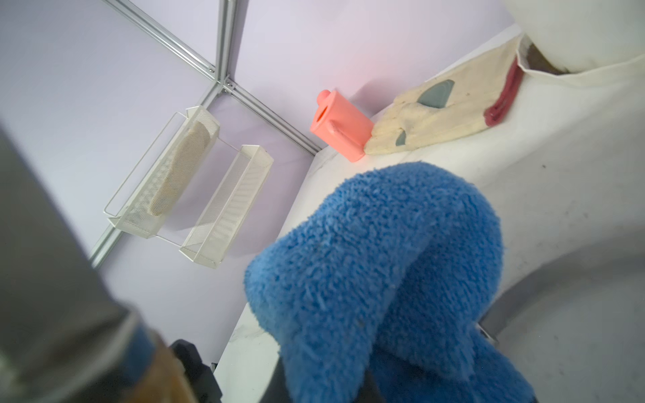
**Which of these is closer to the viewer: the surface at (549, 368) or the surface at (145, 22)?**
The surface at (549, 368)

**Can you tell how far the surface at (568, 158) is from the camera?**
17.7 cm

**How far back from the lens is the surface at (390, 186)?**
7.4 cm

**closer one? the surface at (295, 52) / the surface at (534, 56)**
The surface at (534, 56)

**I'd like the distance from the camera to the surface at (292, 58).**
55.7 cm

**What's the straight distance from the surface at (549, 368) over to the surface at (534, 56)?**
26.8 cm

